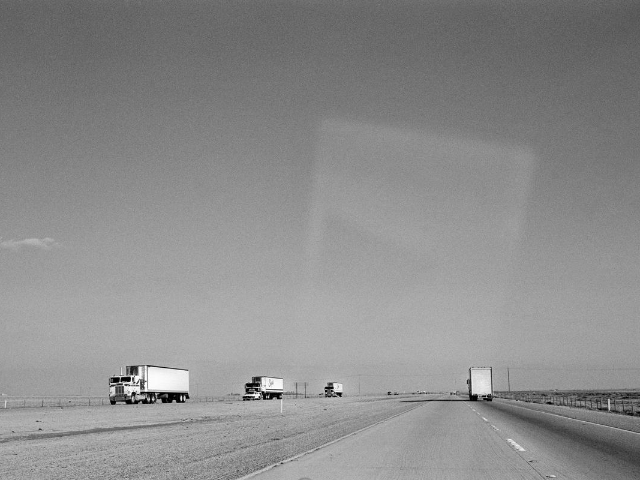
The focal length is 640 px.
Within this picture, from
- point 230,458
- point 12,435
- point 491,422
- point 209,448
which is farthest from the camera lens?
point 491,422

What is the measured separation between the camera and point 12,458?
1751 centimetres

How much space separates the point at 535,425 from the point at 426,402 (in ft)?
169

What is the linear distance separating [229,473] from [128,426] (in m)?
21.0

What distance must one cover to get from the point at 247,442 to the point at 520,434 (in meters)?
9.93

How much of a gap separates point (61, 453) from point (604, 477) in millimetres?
14869

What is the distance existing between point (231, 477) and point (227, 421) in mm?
25819

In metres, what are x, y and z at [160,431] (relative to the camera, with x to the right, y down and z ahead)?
(-7.14, 8.58, 28.50)

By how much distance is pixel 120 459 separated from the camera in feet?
55.7

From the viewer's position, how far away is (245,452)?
18.7 metres

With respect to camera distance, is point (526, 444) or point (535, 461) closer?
point (535, 461)

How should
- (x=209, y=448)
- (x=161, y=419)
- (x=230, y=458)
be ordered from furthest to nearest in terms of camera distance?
(x=161, y=419) > (x=209, y=448) > (x=230, y=458)

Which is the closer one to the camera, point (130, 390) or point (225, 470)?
point (225, 470)

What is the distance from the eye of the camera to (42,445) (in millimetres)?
21597

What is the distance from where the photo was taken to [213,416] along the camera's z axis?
4610cm

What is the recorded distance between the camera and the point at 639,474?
1271 cm

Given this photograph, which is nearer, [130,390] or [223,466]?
[223,466]

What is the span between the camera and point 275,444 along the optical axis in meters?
21.5

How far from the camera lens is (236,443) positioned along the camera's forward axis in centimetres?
2221

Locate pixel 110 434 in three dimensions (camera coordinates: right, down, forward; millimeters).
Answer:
(-8782, 8167, 26662)

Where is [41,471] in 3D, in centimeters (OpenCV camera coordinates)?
(-652, 542, 1481)

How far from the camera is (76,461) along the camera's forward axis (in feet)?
55.1

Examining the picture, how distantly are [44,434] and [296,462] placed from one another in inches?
650
